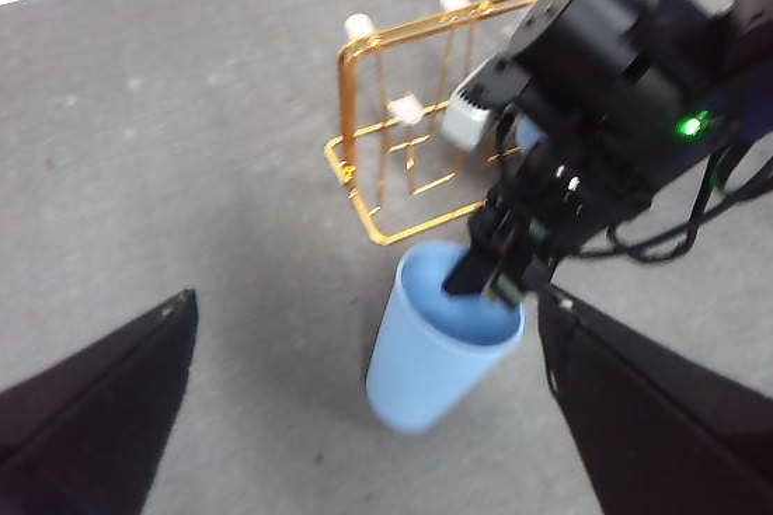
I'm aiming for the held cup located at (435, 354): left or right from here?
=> I'd say right.
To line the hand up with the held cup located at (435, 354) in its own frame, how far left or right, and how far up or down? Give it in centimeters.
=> It's 3.9 centimetres right and 15.2 centimetres down in the gripper's frame.
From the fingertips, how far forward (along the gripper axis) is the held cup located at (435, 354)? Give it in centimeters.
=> 19.4 centimetres in the pointing direction.
